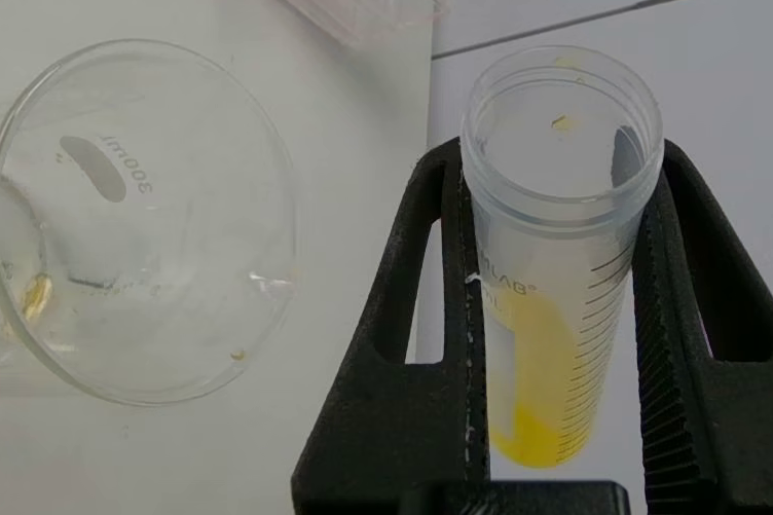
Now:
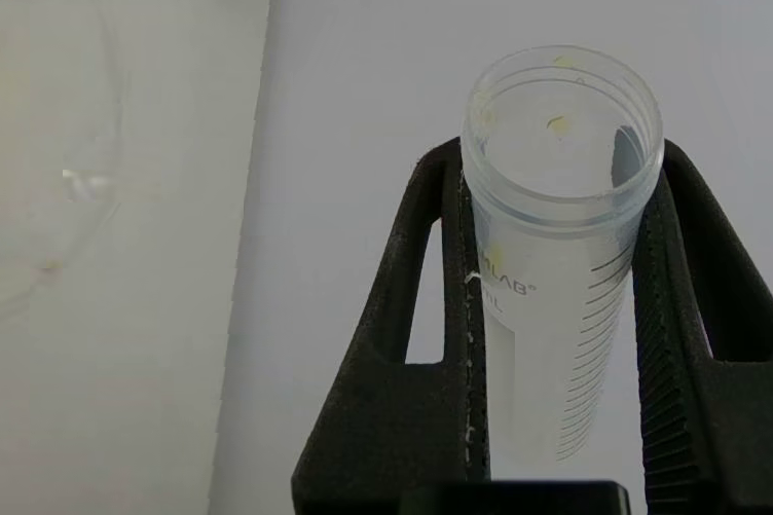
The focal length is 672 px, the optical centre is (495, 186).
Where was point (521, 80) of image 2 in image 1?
moved
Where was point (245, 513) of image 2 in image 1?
out of view
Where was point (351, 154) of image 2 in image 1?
hidden
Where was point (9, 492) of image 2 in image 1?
out of view
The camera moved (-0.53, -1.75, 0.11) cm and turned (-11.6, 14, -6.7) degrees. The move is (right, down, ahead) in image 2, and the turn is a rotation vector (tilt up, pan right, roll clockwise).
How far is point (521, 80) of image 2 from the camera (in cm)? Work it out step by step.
Match in image 1: it moved, so can't triangulate
Depth by eye ≈ 15.3 cm
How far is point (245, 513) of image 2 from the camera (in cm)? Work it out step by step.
Match in image 1: out of view, so can't triangulate
Depth by eye ≈ 38.4 cm
